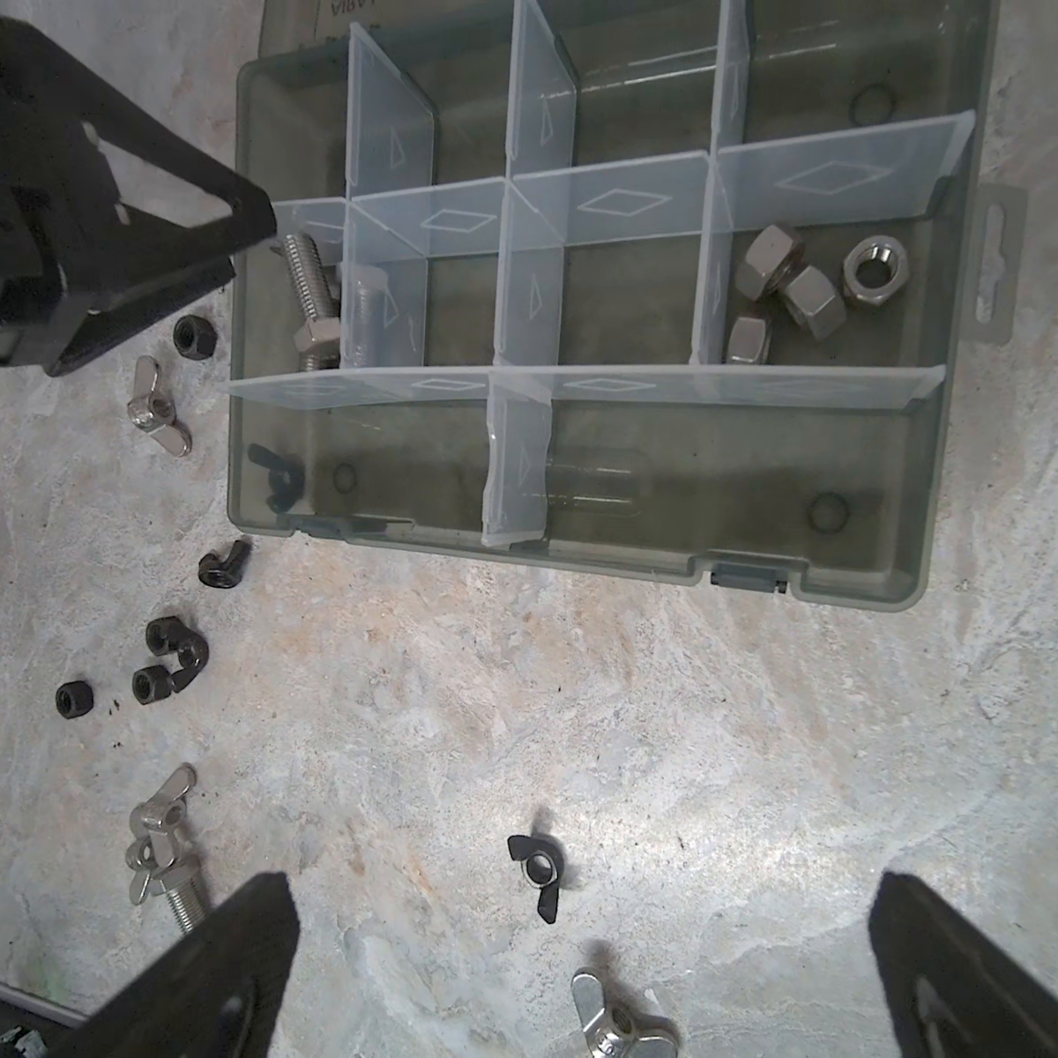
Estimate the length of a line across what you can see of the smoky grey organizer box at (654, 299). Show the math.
True size: about 30.2 cm
Opposite edges: (235, 292), (972, 305)
Size in pixels = sqrt((972 - 235)^2 + (305 - 292)^2) = 737 px
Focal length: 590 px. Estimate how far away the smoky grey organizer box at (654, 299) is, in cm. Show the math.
Distance from the camera = focal length * true size / size in pixels = 590 * 30.2 / 737 = 24.2 cm
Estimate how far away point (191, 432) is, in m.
0.360
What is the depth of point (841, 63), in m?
0.223
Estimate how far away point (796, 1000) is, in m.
0.250
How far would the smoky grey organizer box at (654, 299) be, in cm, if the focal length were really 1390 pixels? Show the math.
Distance from the camera = focal length * true size / size in pixels = 1390 * 30.2 / 737 = 57.0 cm
